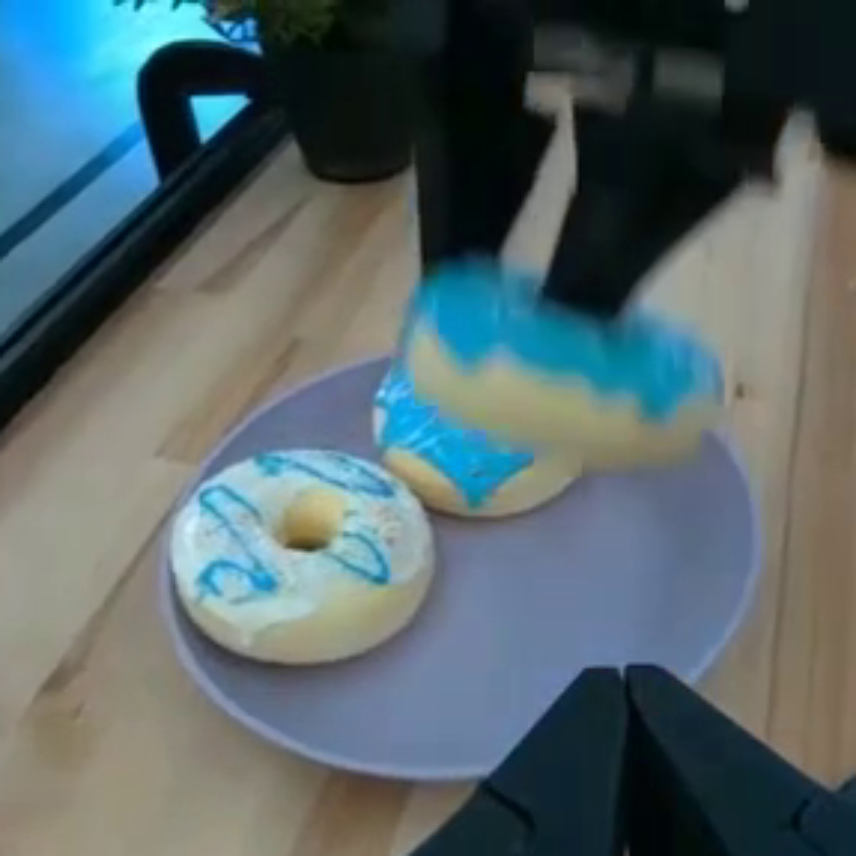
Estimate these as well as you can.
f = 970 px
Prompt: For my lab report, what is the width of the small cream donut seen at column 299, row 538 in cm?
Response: About 8.1cm.

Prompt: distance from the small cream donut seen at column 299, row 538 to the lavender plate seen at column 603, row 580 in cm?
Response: About 10.2cm.

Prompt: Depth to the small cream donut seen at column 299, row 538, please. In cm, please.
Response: About 31.3cm.

